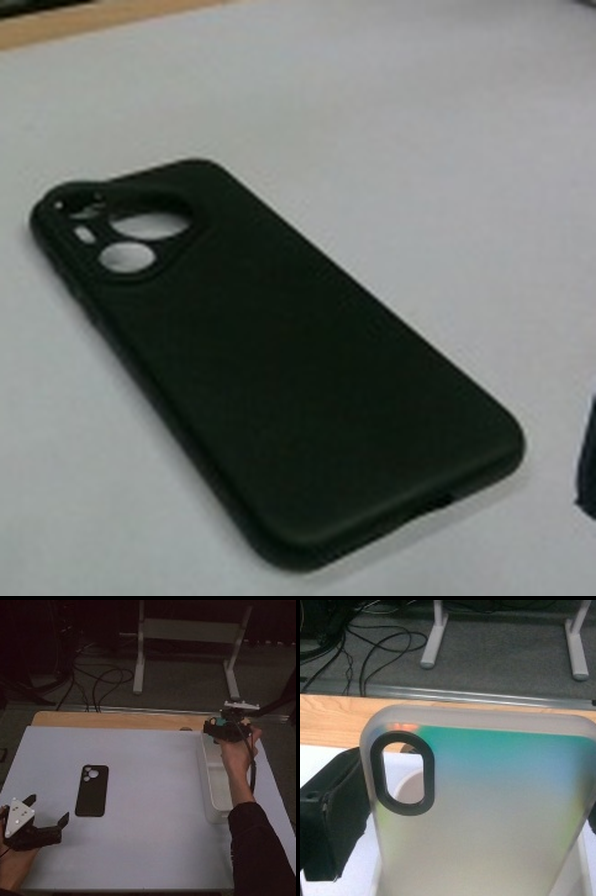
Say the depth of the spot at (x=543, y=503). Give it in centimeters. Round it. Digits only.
21
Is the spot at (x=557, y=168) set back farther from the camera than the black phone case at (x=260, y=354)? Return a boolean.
True
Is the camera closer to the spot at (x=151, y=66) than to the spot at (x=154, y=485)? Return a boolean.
False
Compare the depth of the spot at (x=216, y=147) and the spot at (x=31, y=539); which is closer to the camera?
spot at (x=31, y=539)
